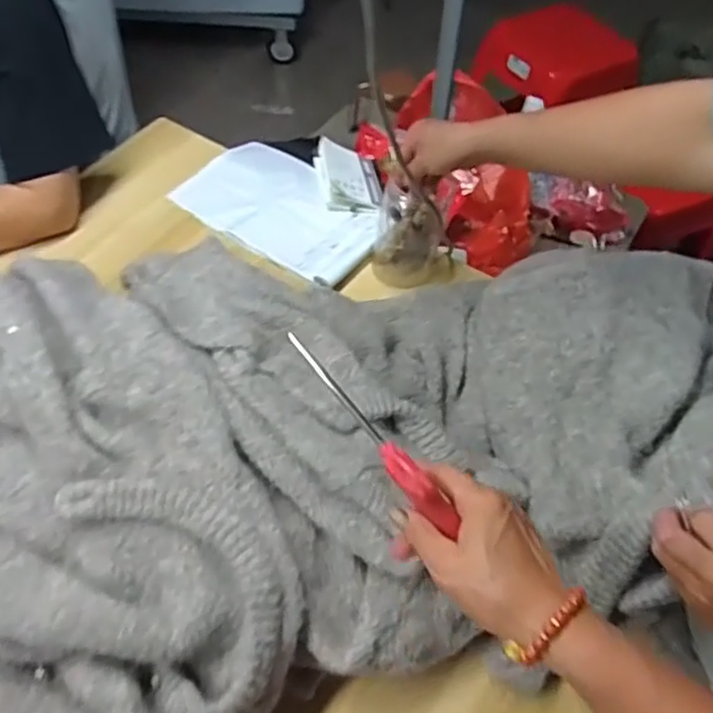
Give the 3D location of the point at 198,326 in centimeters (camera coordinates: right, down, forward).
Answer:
(-15.5, -3.0, 64.0)

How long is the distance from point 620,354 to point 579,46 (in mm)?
1275

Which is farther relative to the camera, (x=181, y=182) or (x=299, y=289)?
(x=181, y=182)

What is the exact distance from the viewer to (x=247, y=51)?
2.265 metres

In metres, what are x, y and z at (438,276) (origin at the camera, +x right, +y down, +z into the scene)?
(0.113, -0.110, 0.913)

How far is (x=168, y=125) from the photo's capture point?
1.048 m

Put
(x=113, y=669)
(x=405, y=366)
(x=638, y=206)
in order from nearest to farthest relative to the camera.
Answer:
(x=113, y=669), (x=405, y=366), (x=638, y=206)

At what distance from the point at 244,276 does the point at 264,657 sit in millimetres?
370

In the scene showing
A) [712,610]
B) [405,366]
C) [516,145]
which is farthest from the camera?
[405,366]

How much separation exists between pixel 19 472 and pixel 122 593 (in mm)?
142

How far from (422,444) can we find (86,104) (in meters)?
0.681

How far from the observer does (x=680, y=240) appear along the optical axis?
1428 millimetres

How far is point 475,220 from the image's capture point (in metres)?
1.059

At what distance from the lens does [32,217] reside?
2.814ft

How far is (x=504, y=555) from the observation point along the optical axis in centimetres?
39.4

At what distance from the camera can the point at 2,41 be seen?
81.2 centimetres

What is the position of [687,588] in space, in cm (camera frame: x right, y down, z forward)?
(23.6, 16.5, 48.1)

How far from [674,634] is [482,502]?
13.58 inches

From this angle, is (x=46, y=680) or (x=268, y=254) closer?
(x=46, y=680)

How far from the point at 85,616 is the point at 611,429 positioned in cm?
48.6

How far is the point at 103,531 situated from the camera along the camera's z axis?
1.808ft

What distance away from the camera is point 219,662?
0.568m
